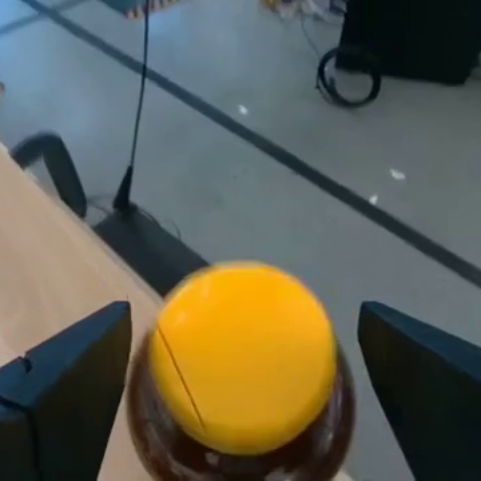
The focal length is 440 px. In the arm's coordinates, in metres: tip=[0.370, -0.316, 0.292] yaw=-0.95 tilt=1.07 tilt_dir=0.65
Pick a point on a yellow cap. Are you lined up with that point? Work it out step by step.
Yellow cap: pixel (245, 349)
Going straight down, the gripper lands at: (244, 461)
Offset right in the picture ≈ -0.002 m
Offset up in the picture ≈ -0.013 m (measured parallel to the ground, though from here the point appears above the landing spot)
Picture right, in the arm's axes = (cos(yaw), sin(yaw)) = (cos(-0.95), sin(-0.95)) = (0.582, -0.813)
Picture up, in the arm's axes = (-sin(yaw), cos(yaw)) = (0.813, 0.582)
Move = offset right × picture right + offset up × picture up = -0.002 × (0.582, -0.813) + (-0.013) × (0.813, 0.582) = (-0.012, -0.006) m
New position = tip + move = (0.370, -0.316) + (-0.012, -0.006) = (0.358, -0.322) m
Length of the move = √((-0.012)² + (-0.006)²) = 0.013 m
Lined up (within 0.02 m)? 0.013 < 0.02, so yes
